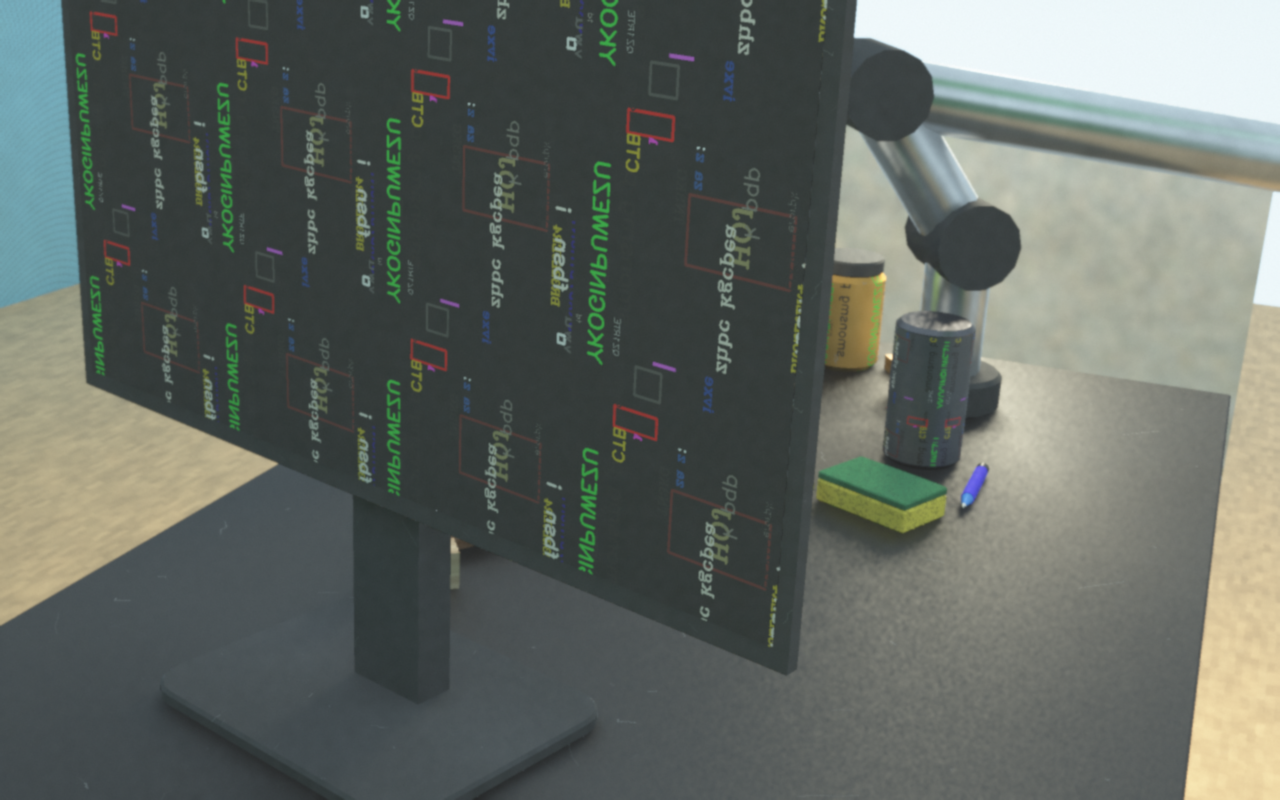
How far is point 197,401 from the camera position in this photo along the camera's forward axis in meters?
0.989

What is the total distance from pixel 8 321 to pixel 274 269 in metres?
4.138

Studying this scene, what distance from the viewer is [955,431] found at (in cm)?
134.9

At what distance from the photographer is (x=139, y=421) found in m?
3.987

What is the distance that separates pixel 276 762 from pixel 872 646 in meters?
0.391

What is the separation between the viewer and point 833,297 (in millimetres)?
1577

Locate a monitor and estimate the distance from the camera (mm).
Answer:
(472, 327), 818 mm

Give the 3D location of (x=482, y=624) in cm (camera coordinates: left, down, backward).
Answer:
(10.2, 14.6, -105.3)

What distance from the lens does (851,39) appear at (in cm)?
64.9

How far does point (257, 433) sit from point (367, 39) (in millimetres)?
260

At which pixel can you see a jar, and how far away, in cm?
(855, 310), 157.6 cm

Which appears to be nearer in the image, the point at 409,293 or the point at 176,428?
the point at 409,293

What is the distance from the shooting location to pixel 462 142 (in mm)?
793

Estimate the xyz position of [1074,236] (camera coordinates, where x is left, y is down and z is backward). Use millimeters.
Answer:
(-494, -186, -1839)

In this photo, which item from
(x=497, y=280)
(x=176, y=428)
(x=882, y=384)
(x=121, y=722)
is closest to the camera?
(x=497, y=280)

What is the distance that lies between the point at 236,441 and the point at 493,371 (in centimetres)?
23.4

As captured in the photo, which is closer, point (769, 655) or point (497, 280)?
point (769, 655)

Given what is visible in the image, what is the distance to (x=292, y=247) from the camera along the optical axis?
89.6cm

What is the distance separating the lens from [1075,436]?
1455 millimetres
